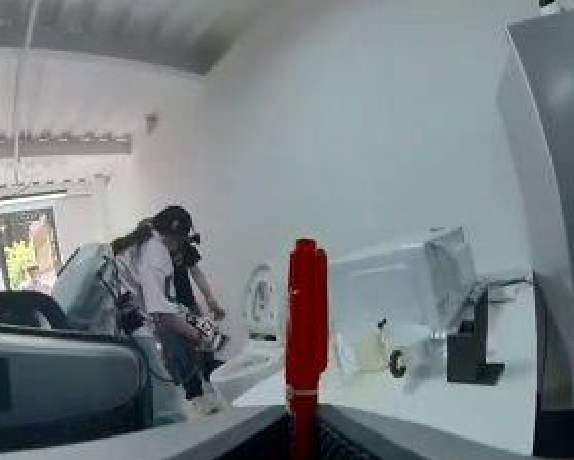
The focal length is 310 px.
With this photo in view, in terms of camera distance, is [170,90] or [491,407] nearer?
[491,407]

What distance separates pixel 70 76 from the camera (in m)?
2.167

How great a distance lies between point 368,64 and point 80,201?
4624 mm

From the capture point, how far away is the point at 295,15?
175.8 cm

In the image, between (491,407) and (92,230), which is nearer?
(491,407)

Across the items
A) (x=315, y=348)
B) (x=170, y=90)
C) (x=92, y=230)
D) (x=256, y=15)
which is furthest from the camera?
(x=92, y=230)

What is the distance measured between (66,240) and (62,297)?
3866mm

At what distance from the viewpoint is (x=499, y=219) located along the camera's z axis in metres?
1.130

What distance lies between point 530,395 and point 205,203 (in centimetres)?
249.4

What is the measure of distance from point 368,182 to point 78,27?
7.112 feet

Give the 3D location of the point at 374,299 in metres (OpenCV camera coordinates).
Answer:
(0.217, 0.170, 0.730)

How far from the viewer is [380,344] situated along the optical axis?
1.991ft

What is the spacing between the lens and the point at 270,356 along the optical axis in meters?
1.834

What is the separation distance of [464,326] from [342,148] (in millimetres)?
1279

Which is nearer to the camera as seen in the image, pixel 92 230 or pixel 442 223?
pixel 442 223

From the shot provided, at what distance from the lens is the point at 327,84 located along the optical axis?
164.7 cm

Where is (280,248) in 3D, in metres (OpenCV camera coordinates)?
(-0.040, 0.119, 2.010)

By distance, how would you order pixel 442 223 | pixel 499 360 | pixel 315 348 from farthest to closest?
pixel 442 223
pixel 499 360
pixel 315 348

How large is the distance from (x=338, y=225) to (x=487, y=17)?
4.084ft

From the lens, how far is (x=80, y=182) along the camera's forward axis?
430.7cm

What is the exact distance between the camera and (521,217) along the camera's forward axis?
1065 millimetres

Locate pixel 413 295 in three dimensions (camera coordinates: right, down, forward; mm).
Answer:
(291, 148, 666)

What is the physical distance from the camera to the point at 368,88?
148.3 cm
